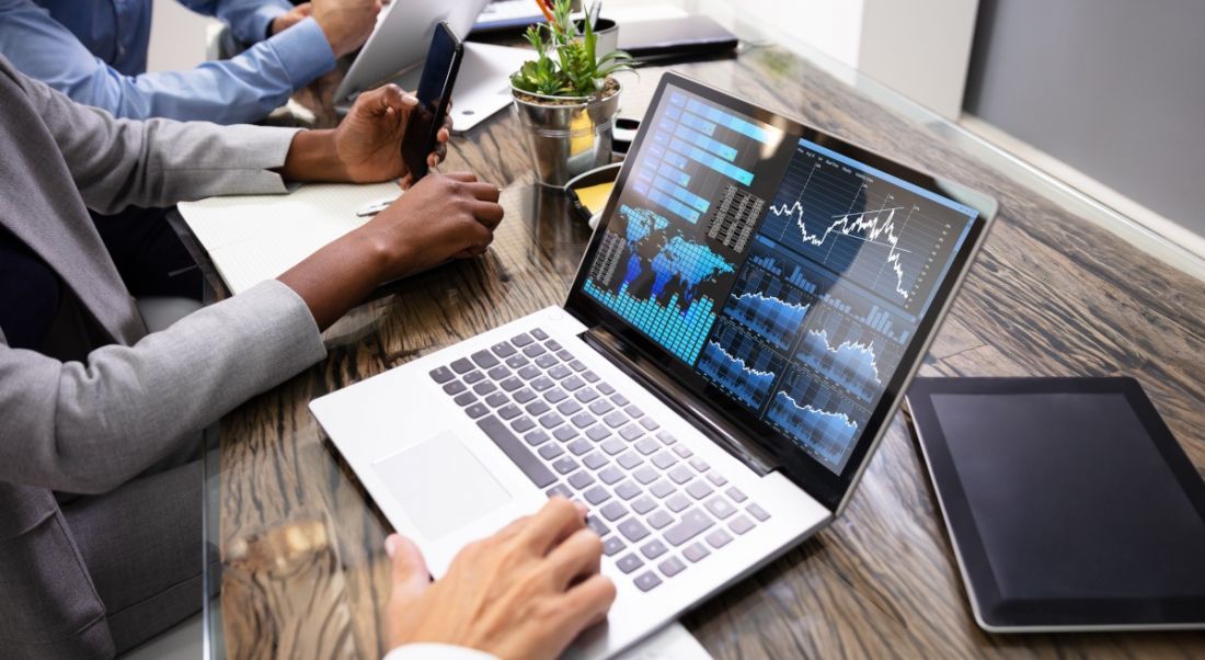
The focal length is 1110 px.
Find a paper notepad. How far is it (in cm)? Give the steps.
Location: (275, 228)
Opposite edges: (203, 245), (400, 192)
Apparent size = sqrt((400 - 203)^2 + (245 - 192)^2) = 204 px
Physical size ≈ 21.0 cm
Depth = focal length * physical size / apparent size = 1110 * 21.0 / 204 = 114.3 cm
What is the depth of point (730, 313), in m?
0.87
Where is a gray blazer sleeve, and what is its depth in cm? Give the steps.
Location: (157, 154)
Opposite edges: (56, 139), (282, 180)
Apparent size = sqrt((282 - 56)^2 + (180 - 139)^2) = 230 px
Physical size ≈ 25.1 cm
Depth = focal length * physical size / apparent size = 1110 * 25.1 / 230 = 121.1 cm
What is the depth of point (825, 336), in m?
0.81
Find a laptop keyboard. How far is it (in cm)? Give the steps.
Location: (599, 456)
Opposite edges: (461, 357), (720, 548)
Apparent size = sqrt((720 - 461)^2 + (548 - 357)^2) = 322 px
Physical size ≈ 24.3 cm
Depth = focal length * physical size / apparent size = 1110 * 24.3 / 322 = 83.8 cm
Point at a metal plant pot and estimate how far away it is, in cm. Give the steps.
Location: (566, 135)
Opposite edges: (527, 140), (612, 128)
Apparent size = sqrt((612 - 527)^2 + (140 - 128)^2) = 86 px
Physical size ≈ 9.0 cm
Depth = focal length * physical size / apparent size = 1110 * 9.0 / 86 = 116.2 cm
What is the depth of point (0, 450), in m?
0.84
